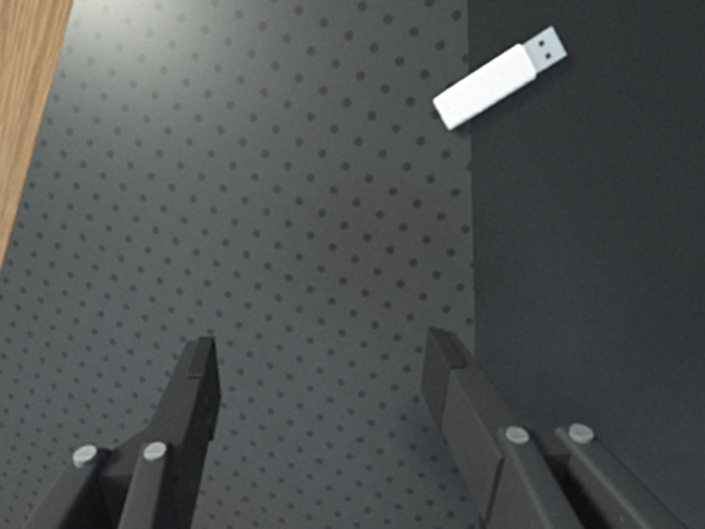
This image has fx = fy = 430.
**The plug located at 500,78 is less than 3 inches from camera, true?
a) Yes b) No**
b

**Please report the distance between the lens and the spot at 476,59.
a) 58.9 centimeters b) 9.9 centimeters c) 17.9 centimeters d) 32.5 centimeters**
c

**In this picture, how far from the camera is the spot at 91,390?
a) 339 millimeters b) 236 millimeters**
b

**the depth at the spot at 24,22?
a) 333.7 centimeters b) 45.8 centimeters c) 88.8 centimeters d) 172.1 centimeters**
c

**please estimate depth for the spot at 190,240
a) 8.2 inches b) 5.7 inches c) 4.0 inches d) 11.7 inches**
a

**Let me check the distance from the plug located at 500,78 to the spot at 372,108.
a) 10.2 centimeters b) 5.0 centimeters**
b

